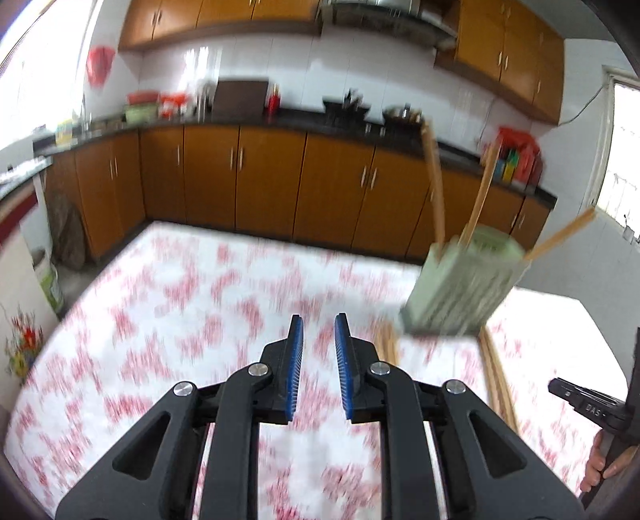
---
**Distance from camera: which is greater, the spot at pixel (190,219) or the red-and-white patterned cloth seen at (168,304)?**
the spot at pixel (190,219)

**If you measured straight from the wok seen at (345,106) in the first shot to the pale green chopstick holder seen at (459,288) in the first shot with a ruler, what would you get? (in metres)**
1.34m

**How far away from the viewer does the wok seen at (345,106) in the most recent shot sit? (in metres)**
1.22m

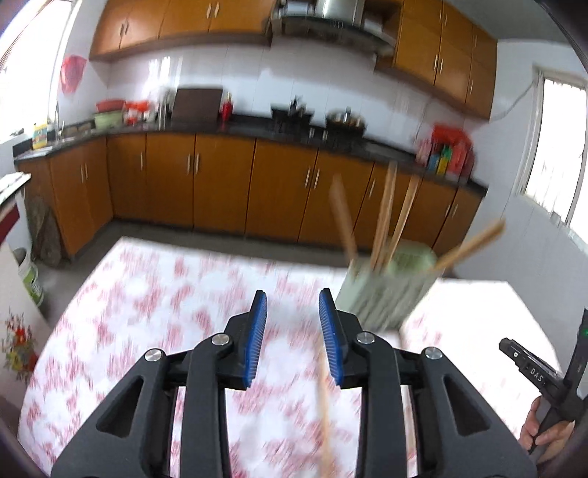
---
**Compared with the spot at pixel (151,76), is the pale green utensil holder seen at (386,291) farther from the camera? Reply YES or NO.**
NO

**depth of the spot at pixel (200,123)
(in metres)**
1.37m

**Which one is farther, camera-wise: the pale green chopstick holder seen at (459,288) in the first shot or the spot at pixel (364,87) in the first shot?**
the spot at pixel (364,87) in the first shot

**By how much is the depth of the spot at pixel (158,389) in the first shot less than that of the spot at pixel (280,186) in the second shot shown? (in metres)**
1.23m

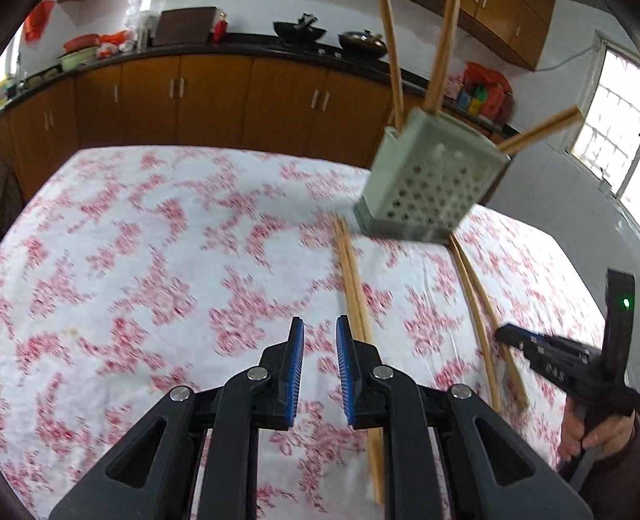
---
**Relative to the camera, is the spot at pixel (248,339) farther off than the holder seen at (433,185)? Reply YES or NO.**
NO

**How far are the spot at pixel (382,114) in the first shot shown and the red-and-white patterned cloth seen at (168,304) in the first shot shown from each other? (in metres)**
1.62m

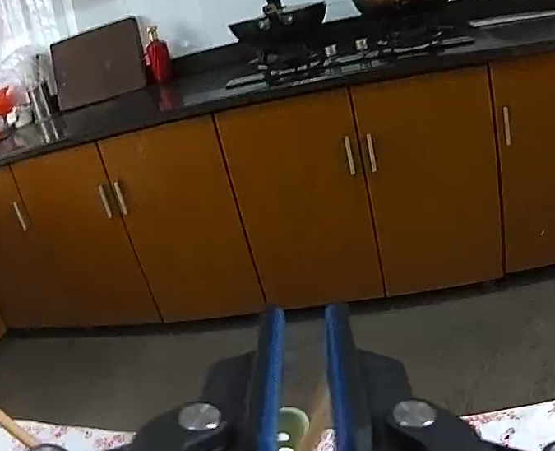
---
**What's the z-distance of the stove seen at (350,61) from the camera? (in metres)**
1.33m

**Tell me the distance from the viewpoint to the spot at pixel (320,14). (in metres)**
1.44m

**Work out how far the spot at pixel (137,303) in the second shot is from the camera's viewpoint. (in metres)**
0.29m

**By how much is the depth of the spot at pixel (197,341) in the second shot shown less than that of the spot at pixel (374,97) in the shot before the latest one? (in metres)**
0.88m

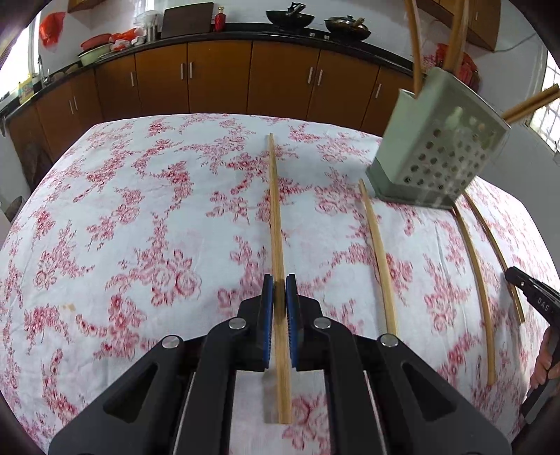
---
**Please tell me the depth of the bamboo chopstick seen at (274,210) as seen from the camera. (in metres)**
0.17m

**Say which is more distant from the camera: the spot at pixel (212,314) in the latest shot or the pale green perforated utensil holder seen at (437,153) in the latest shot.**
the pale green perforated utensil holder seen at (437,153) in the latest shot

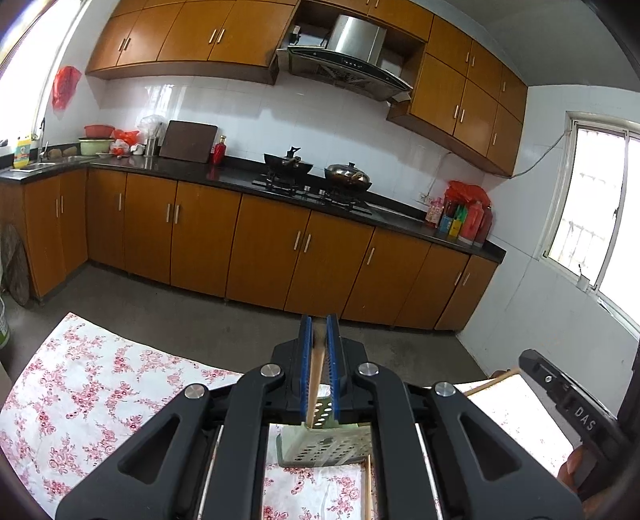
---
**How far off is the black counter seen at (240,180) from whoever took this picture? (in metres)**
1.32m

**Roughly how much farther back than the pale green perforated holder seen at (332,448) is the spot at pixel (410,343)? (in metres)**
1.44m

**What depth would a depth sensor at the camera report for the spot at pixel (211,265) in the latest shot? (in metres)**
1.36m

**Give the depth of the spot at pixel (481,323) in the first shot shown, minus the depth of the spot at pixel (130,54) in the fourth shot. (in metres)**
-1.54m

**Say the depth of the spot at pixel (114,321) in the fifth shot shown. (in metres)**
0.09m

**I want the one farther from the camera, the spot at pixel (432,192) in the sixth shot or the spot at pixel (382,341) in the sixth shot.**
the spot at pixel (432,192) in the sixth shot

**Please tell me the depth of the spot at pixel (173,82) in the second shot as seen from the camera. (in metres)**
1.40m

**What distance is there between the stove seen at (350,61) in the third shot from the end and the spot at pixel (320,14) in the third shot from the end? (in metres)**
0.23m

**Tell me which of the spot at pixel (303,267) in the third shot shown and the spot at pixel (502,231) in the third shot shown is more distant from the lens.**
the spot at pixel (502,231) in the third shot shown

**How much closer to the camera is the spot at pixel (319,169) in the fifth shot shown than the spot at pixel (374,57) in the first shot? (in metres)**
1.11m

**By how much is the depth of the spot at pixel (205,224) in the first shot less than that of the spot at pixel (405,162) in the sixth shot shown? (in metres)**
0.25m

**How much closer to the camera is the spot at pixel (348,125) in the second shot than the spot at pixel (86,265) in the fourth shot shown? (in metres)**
0.28m

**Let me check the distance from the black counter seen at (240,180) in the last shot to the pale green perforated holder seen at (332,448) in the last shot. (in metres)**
1.37m

